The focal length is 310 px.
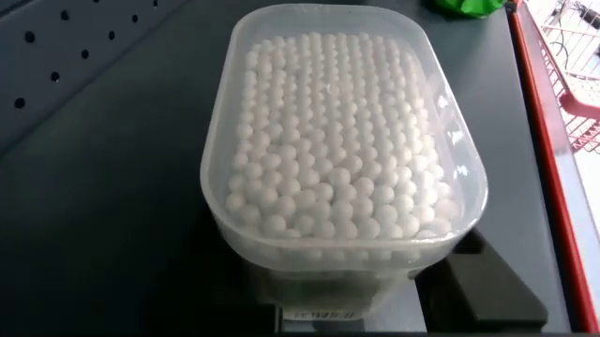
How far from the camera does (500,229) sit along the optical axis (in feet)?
0.50

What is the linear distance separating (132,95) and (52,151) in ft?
0.18

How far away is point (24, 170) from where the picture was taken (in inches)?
6.01

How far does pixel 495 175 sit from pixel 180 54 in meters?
0.22

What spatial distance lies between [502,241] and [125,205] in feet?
0.60

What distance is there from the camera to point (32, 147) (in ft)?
0.53

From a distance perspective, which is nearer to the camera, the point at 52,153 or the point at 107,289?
the point at 107,289

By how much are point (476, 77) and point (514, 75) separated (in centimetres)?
3.7

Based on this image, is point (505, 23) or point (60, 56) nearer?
point (60, 56)

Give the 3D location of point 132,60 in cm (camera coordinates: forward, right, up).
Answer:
(20.9, -11.3, 7.8)

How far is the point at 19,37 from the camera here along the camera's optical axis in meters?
0.15

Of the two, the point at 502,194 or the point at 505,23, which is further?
the point at 505,23

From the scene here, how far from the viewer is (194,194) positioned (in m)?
0.16

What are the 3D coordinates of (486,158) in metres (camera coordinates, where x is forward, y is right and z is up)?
(0.181, 0.112, 0.009)

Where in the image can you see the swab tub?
(342, 140)

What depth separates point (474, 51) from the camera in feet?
0.82

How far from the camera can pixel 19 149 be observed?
158mm

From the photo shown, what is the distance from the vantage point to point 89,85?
190 millimetres
